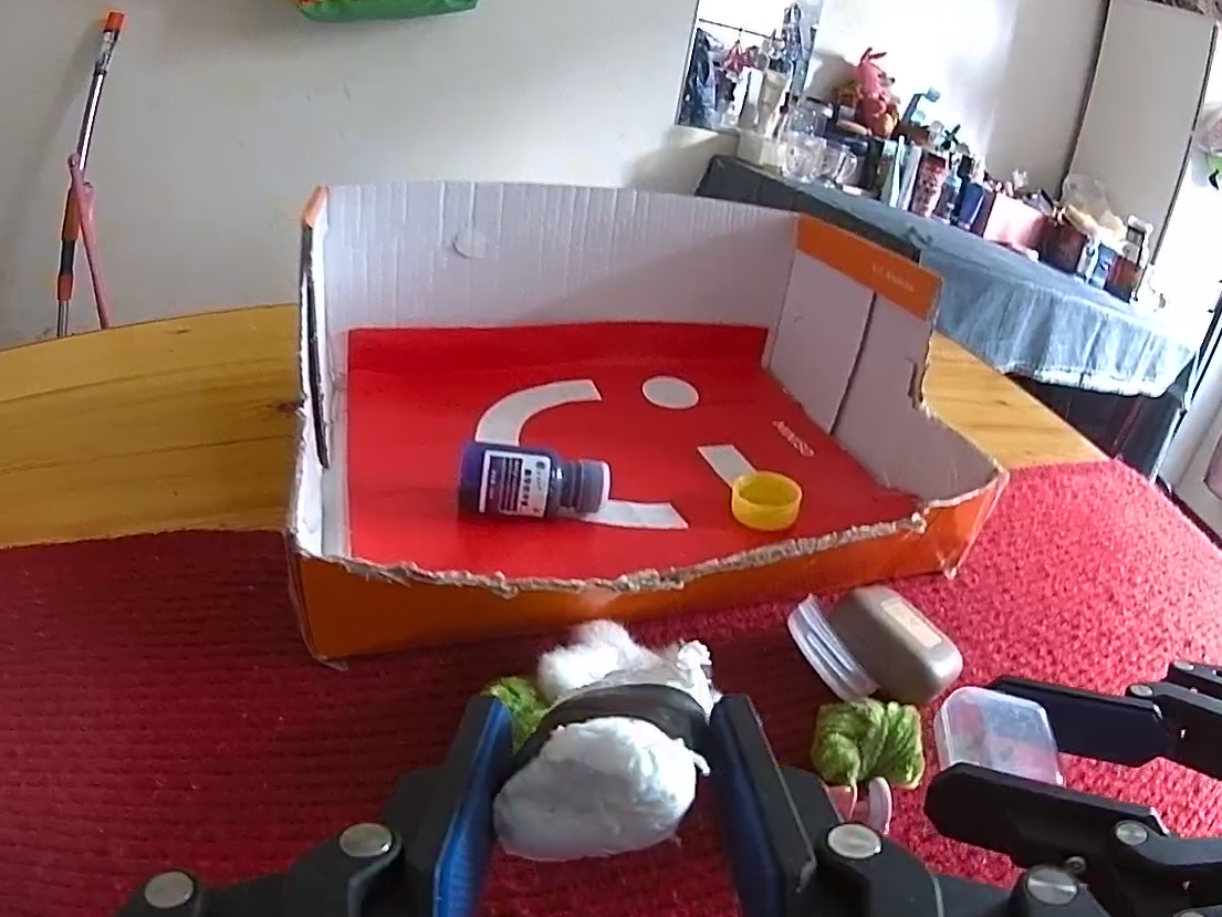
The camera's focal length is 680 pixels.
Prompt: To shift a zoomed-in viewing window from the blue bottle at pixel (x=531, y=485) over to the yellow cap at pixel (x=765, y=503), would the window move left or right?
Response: Right

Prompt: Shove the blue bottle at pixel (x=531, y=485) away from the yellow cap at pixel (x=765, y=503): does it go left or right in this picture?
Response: Left

